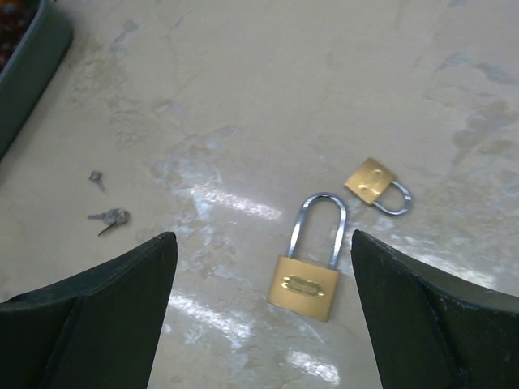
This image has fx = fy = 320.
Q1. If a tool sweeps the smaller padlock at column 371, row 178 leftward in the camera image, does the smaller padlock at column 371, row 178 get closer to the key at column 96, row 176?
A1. yes

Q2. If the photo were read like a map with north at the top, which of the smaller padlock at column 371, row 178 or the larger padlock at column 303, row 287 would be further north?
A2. the smaller padlock

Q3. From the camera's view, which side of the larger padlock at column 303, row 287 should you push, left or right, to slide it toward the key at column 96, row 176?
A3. right

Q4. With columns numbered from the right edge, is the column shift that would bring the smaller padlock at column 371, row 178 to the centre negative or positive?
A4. positive

